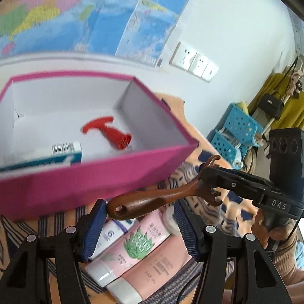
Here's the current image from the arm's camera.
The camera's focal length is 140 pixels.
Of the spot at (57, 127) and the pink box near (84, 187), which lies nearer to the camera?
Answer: the pink box near (84, 187)
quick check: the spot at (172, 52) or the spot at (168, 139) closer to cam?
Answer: the spot at (168, 139)
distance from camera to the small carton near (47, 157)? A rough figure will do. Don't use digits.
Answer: thirteen centimetres
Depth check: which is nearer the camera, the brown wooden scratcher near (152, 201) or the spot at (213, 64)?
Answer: the brown wooden scratcher near (152, 201)
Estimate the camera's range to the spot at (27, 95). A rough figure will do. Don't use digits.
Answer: nineteen centimetres
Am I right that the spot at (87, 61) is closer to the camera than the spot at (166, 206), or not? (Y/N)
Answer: N
